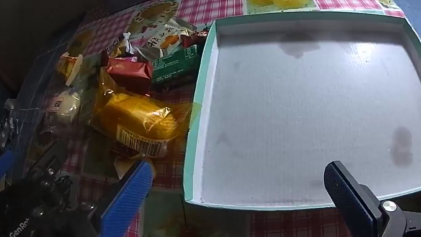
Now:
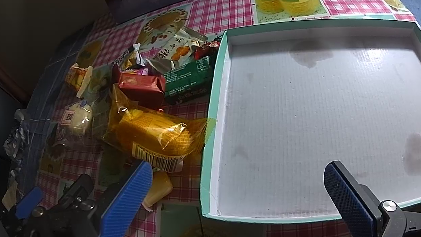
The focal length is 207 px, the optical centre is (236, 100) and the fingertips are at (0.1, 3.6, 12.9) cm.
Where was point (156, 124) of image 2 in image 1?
[141, 107]
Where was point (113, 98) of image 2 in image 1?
[100, 82]
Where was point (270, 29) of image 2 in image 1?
[258, 19]
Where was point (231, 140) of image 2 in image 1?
[216, 127]
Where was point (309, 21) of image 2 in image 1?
[297, 13]
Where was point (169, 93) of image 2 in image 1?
[156, 80]
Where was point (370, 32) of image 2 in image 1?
[359, 26]
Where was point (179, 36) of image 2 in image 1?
[168, 26]
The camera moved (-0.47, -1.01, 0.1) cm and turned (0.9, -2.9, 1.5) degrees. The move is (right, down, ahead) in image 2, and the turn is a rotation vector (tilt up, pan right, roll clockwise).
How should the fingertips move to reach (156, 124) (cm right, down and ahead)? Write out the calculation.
Match in image 1: (141, 107)
Lens distortion: small
Corrected for the turn = (141, 107) rotated by (-0.9, 2.9, -1.5) degrees = (154, 112)
Disparity in y = 112 - 124 = -12 px
Pixels from centre = 112 - 100 = 12 px
Depth = (focal length × move down - pixels from centre × move ahead) / disparity = (207 × (-1.01) - 12 × 0.1) / (-12) = (-209.07 - 1.2) / (-12) = -210.27 / (-12) = 17.5 cm
Right of the camera ≈ -7.2 cm
Down from the camera ≈ 2.2 cm
Offset = (right, down, depth) - fingertips = (-7.2, 2.2, 17.5) - (0.1, 3.6, 12.9) = (-7.3, -1.4, 4.6) cm
Between the fingers? no
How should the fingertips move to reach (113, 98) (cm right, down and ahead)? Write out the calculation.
Match in image 1: (100, 82)
Lens distortion: too large to triangulate
Depth by eye ≈ 17.4 cm
Right of the camera ≈ -11.8 cm
Down from the camera ≈ -0.1 cm
Offset = (right, down, depth) - fingertips = (-11.8, -0.1, 17.4) - (0.1, 3.6, 12.9) = (-11.9, -3.7, 4.5) cm
Between the fingers? no
